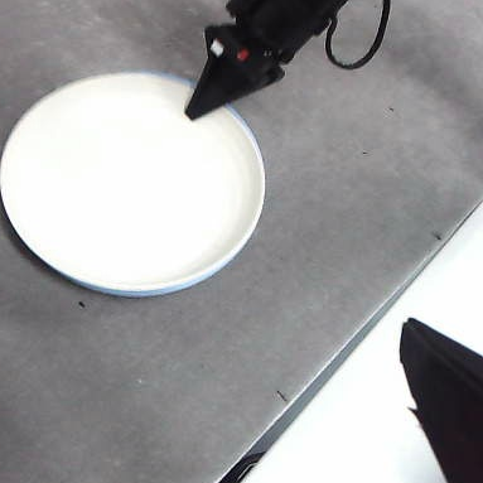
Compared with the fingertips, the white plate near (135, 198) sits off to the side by 4.8 cm left.
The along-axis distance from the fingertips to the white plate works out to 34.6 cm.
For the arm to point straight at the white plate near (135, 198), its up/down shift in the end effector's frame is 9.6 cm down.
